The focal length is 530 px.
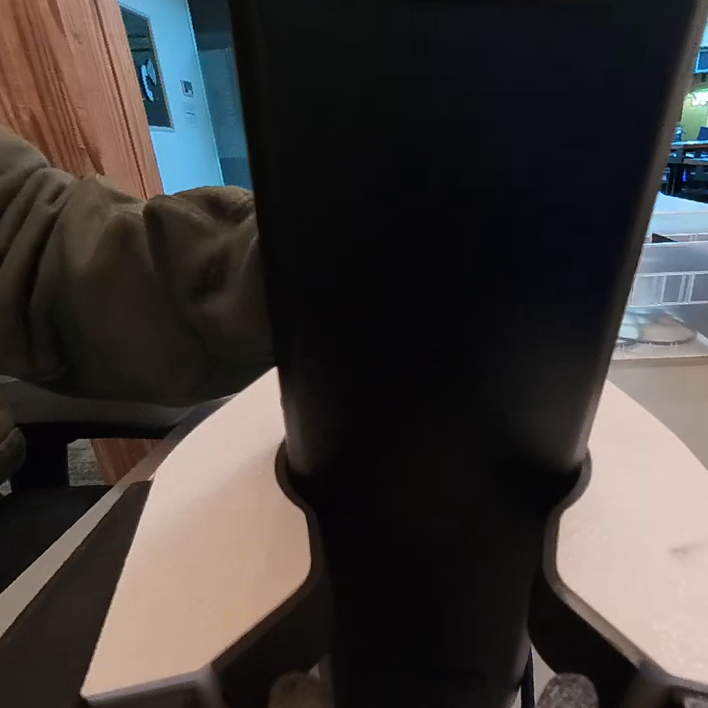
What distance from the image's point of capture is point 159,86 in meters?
4.831

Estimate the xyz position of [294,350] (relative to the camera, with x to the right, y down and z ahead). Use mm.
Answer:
(-7, 0, 73)

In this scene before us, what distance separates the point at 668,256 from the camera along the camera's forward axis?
15.53 inches

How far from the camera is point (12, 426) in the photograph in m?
0.376

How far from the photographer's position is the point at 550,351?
0.222 feet

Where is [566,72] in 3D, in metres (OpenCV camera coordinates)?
(0.022, -0.028, 0.053)

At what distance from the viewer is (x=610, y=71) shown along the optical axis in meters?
0.052

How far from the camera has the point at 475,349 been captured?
0.069m

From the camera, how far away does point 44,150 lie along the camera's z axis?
847 millimetres

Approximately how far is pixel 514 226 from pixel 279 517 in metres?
0.055

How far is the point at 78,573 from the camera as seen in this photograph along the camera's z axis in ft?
0.254

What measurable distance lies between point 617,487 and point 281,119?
0.238ft

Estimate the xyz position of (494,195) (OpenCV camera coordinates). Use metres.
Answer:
(0.016, -0.018, 0.059)

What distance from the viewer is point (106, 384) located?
36.6 centimetres
